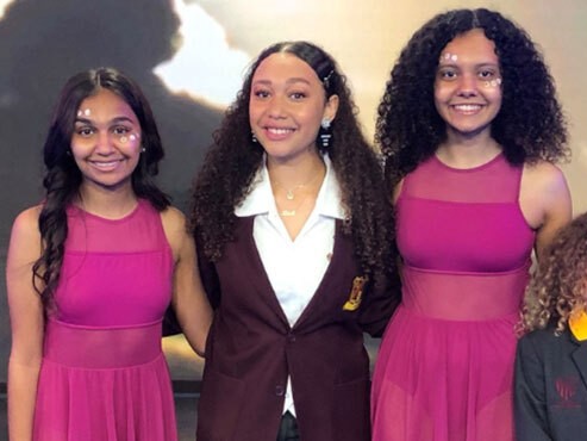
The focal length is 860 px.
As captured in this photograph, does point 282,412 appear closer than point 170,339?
Yes

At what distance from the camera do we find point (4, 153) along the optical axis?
379 centimetres

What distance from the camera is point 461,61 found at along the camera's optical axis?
186cm

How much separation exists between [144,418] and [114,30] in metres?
2.25

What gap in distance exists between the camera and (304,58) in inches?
72.5

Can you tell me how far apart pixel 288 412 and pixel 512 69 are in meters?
0.89

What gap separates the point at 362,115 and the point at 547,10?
2.91ft

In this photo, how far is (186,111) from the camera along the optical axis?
12.2 feet

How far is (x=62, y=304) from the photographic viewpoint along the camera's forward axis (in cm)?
181

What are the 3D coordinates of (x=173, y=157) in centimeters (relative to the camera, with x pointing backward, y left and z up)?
(-373, 51, 27)

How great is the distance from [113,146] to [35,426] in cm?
61

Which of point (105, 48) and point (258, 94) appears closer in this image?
point (258, 94)

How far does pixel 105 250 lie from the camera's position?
1.83 meters

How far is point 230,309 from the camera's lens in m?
1.85

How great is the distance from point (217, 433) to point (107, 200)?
21.7 inches

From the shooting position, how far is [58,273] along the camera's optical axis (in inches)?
70.5

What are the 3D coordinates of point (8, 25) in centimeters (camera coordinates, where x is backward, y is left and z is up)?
(-379, 122, 84)

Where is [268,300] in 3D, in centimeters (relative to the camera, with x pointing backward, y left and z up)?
(-176, 5, -16)

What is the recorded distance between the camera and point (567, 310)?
174 cm

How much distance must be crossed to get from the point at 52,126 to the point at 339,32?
6.45ft

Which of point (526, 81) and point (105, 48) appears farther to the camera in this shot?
point (105, 48)
